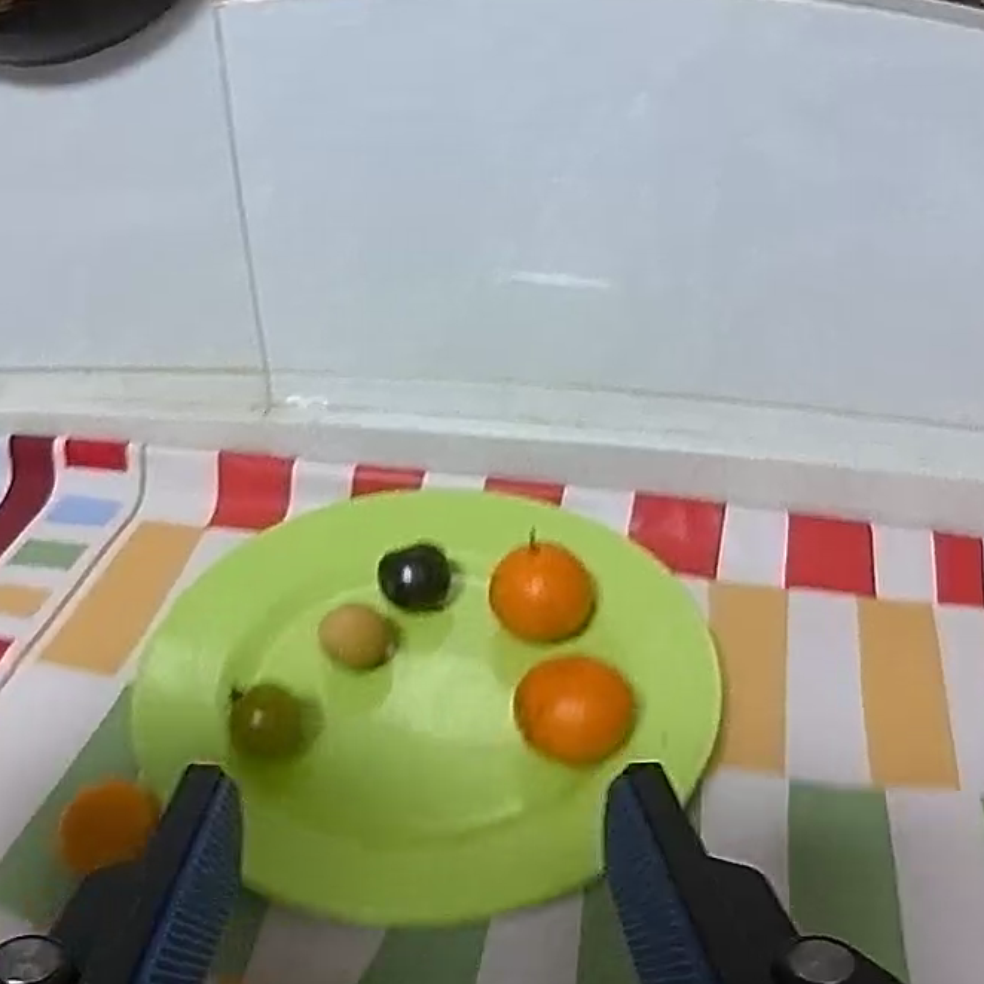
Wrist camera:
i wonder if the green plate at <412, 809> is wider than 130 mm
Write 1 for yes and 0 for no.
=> 1
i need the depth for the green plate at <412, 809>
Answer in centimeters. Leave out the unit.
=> 30.4
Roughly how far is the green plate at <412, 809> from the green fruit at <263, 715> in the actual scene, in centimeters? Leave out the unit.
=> 6.1
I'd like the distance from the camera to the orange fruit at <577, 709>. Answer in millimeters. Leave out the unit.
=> 296
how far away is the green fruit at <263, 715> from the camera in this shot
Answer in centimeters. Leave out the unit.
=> 31.3
